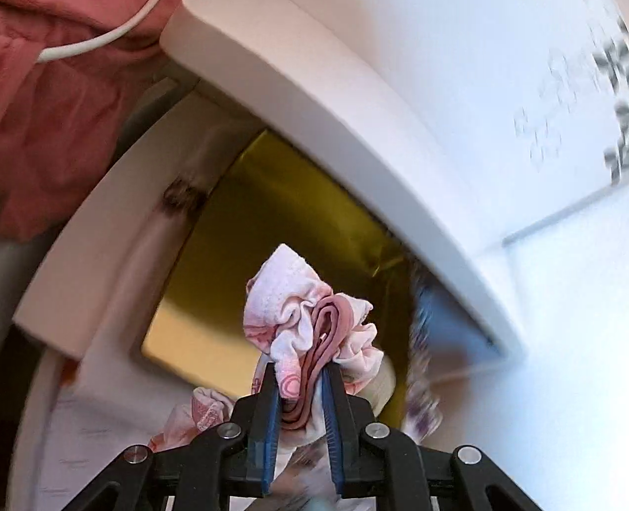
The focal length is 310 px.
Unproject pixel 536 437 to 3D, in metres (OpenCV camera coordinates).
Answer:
(0.303, 0.235, 0.270)

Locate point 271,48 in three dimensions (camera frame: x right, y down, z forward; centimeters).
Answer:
(-2.9, -14.8, 17.8)

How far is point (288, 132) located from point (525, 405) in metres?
0.445

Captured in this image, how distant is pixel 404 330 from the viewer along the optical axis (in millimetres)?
307

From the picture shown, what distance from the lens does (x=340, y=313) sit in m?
0.114

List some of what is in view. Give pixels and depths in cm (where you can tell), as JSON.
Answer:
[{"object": "white cable", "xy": [111, 34]}, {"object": "white shelf board", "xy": [334, 108], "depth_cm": 19.5}, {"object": "yellow box", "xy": [259, 222]}, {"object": "bunched pink-and-white patterned cloth", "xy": [304, 321], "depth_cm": 11.1}]

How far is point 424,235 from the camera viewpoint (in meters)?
0.267

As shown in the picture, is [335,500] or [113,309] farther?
[335,500]

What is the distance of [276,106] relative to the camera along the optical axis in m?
0.194

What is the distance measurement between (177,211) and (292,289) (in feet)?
0.641

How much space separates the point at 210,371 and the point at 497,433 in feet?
1.296

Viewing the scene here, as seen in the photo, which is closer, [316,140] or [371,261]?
[316,140]

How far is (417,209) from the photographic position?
24.7 centimetres

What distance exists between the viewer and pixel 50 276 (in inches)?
6.49

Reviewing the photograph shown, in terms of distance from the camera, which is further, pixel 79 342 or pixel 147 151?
pixel 147 151

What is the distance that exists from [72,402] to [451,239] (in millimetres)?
424

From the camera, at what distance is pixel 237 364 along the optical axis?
210mm

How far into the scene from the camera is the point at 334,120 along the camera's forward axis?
199mm
